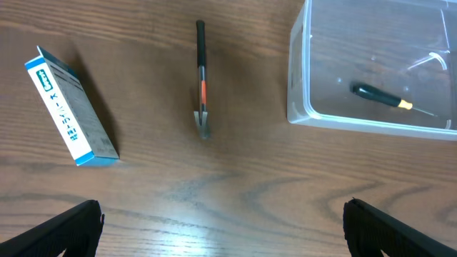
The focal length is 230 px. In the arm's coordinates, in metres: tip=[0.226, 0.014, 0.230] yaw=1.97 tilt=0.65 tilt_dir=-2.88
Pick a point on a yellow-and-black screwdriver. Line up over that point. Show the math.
Yellow-and-black screwdriver: at (362, 89)
Spot straight below the gripper: (211, 184)
Offset right in the picture ≈ 0.235 m
Offset up in the picture ≈ 0.148 m
Picture right, in the arm's axes = (cos(yaw), sin(yaw)) = (cos(1.97), sin(1.97)) = (-0.389, 0.921)
Picture up, in the arm's axes = (-sin(yaw), cos(yaw)) = (-0.921, -0.389)
Move = offset right × picture right + offset up × picture up = 0.235 × (-0.389, 0.921) + 0.148 × (-0.921, -0.389) = (-0.228, 0.159) m
New position = tip + move = (0.226, 0.014) + (-0.228, 0.159) = (-0.002, 0.173) m
Distance to move = √((-0.228)² + 0.159²) = 0.278 m
Already lined up (within 0.02 m)? 0.278 ≥ 0.02, so no
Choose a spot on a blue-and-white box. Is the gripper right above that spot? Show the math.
Blue-and-white box: at (54, 78)
Spot straight below the gripper: (211, 184)
Offset right in the picture ≈ -0.183 m
Offset up in the picture ≈ 0.119 m
Picture right, in the arm's axes = (cos(yaw), sin(yaw)) = (cos(1.97), sin(1.97)) = (-0.389, 0.921)
Picture up, in the arm's axes = (-sin(yaw), cos(yaw)) = (-0.921, -0.389)
Move = offset right × picture right + offset up × picture up = -0.183 × (-0.389, 0.921) + 0.119 × (-0.921, -0.389) = (-0.038, -0.215) m
New position = tip + move = (0.226, 0.014) + (-0.038, -0.215) = (0.188, -0.201) m
Distance to move = √((-0.038)² + (-0.215)²) = 0.218 m
Lined up (within 0.02 m)? 0.218 ≥ 0.02, so no
